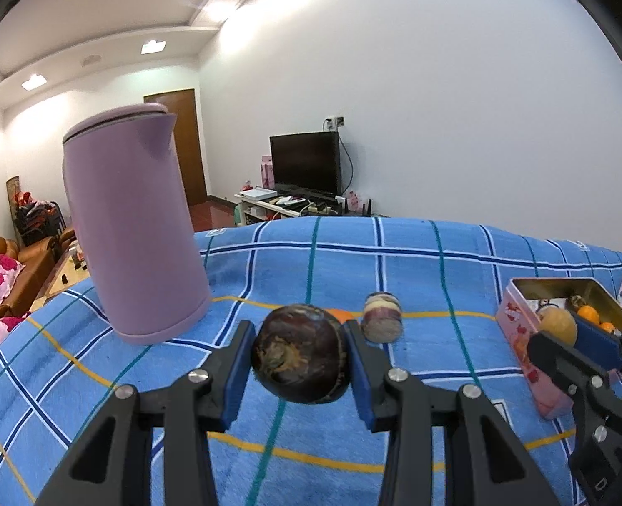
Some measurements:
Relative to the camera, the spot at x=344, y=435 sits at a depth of 0.14 meters.
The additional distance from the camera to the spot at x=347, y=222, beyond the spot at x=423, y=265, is 0.05 meters.
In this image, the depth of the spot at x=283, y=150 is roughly 1.99 meters.
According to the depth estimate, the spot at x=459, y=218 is 1.23 meters from the camera.
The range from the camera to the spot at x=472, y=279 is 0.27 meters.
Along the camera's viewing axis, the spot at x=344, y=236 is 0.31 meters out.
